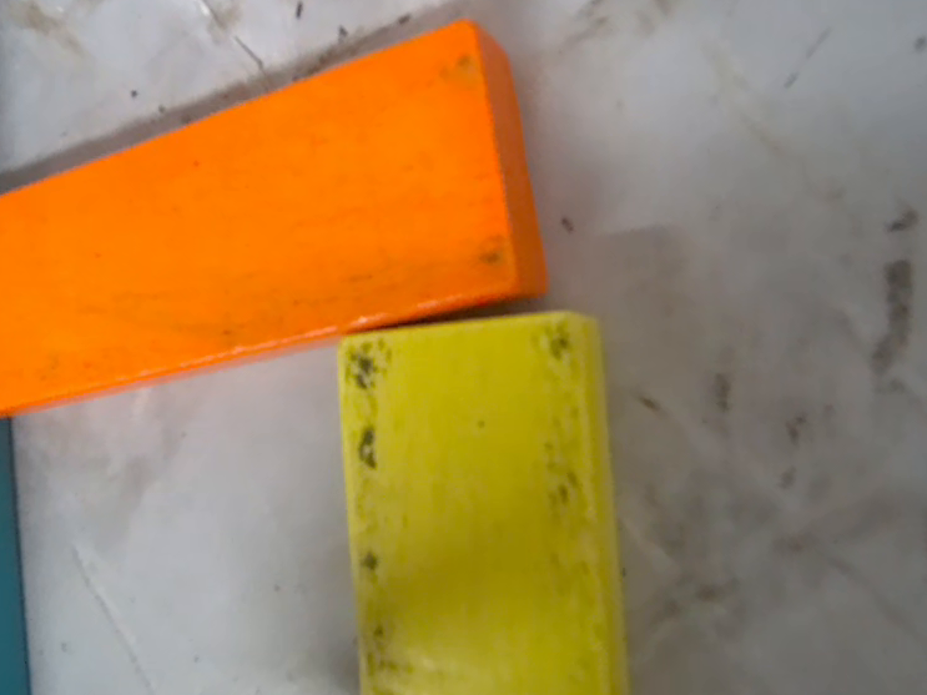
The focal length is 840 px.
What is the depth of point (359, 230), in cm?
9.6
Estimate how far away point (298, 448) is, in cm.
11.6
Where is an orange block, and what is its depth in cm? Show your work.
Pixel: (337, 210)
Edge pixels: (201, 121), (254, 355)
Span in pixels = sqrt((254 - 201)**2 + (355 - 121)**2) = 240 px
Physical span ~ 2.8 cm
Depth = focal length * physical span / span in pixels = 840 * 2.8 / 240 = 9.8 cm
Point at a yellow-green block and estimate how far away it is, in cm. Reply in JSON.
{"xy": [478, 402], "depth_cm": 8.9}
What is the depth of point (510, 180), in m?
0.092
